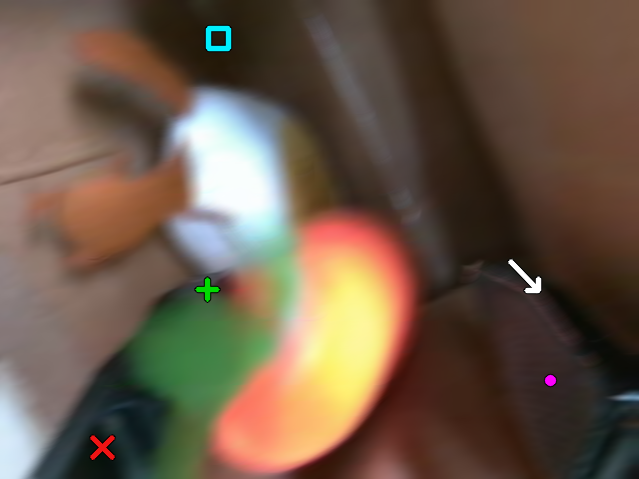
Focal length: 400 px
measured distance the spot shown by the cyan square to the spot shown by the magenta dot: 179 mm
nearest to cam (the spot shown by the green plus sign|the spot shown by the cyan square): the spot shown by the green plus sign
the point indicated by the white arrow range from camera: 76 mm
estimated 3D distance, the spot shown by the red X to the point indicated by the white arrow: 81 mm
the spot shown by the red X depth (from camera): 61 mm
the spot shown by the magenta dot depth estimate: 71 mm
